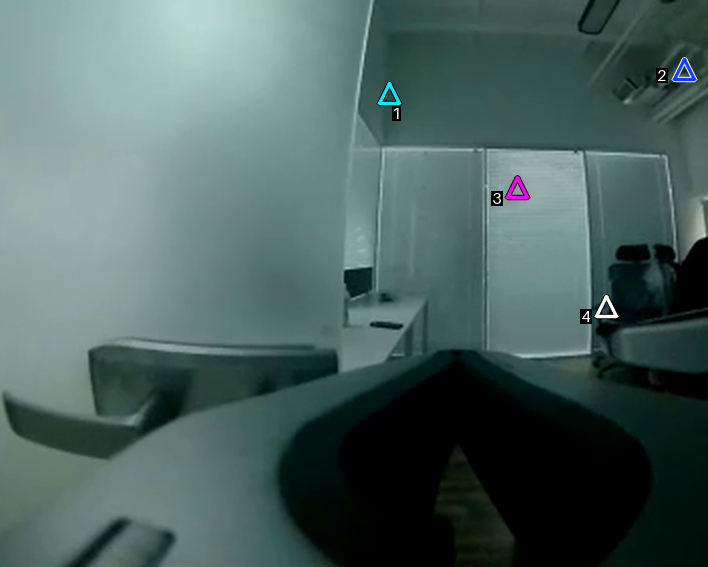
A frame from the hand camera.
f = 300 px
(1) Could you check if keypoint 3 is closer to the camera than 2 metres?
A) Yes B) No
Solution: B
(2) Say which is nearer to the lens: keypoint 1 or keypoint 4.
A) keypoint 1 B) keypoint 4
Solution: B
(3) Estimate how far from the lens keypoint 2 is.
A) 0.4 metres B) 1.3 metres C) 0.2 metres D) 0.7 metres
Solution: B
